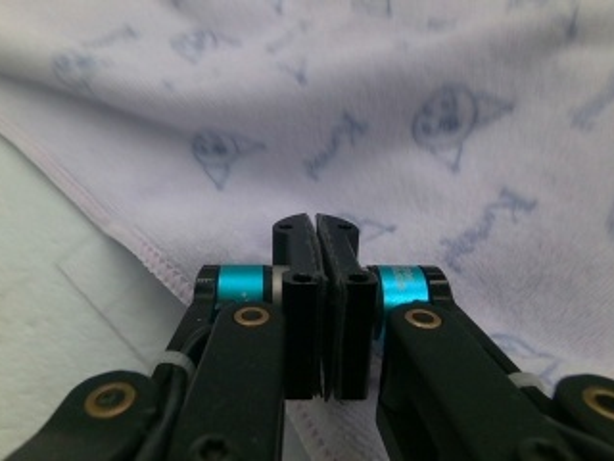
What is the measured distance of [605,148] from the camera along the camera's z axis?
16.4cm

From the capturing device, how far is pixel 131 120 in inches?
6.02

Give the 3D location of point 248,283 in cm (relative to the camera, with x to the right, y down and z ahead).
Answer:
(-1.2, 1.1, 8.5)

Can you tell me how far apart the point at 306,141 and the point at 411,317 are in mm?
94

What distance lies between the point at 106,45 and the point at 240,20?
60 mm

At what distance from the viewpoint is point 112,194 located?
13.1cm

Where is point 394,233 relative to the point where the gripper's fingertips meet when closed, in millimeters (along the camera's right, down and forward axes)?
(28, -7, 21)

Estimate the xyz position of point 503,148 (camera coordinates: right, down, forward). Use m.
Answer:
(0.071, -0.030, 0.158)

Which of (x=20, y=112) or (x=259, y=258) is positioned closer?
(x=259, y=258)

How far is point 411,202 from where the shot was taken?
143 mm

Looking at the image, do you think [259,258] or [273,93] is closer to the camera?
[259,258]

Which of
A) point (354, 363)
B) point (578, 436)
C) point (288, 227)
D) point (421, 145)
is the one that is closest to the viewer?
point (578, 436)

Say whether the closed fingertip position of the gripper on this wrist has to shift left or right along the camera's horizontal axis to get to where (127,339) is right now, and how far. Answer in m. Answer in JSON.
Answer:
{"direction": "left", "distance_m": 0.053}

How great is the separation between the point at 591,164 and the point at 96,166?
0.581 ft

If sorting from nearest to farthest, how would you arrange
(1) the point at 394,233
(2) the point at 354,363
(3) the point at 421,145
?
(2) the point at 354,363, (1) the point at 394,233, (3) the point at 421,145

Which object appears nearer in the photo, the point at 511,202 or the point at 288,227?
the point at 288,227

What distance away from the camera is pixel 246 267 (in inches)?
3.50

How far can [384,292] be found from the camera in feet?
0.275

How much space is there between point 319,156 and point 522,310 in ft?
0.263

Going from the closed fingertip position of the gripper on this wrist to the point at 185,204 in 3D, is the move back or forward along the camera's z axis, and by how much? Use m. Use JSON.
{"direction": "forward", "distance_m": 0.018}

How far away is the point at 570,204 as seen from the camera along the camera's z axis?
0.147m

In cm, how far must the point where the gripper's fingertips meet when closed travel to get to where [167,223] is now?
4.4

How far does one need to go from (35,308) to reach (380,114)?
13.4cm

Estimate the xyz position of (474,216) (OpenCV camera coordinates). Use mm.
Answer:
(53, -5, 139)

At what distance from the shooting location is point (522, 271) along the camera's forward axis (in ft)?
0.420

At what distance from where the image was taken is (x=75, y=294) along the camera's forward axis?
0.402 feet

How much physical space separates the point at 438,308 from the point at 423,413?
2.1 cm
